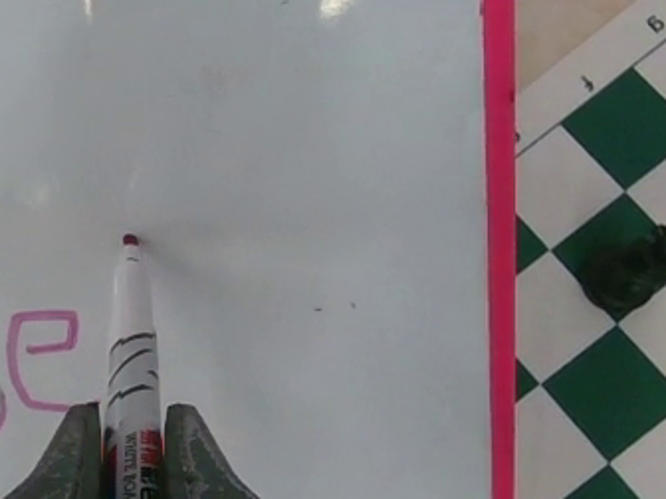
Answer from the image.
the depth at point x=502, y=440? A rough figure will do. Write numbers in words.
two hundred forty-five millimetres
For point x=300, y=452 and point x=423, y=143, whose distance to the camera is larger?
point x=300, y=452
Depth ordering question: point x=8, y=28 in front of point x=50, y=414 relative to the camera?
yep
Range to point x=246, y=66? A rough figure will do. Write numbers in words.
one hundred eighty-one millimetres
